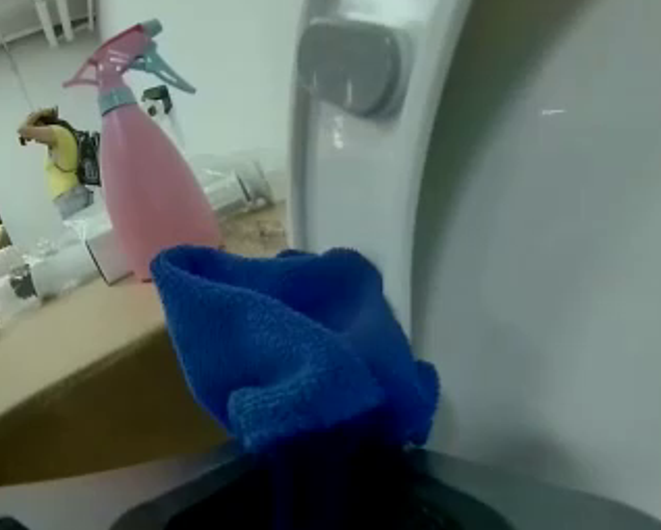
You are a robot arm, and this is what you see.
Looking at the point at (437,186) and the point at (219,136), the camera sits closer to the point at (437,186).
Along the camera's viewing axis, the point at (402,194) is 8 cm out.
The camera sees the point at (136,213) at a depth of 23 cm.
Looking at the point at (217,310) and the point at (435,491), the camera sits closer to the point at (435,491).
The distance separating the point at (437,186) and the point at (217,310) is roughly 7 cm.
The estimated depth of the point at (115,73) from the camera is 21 cm.
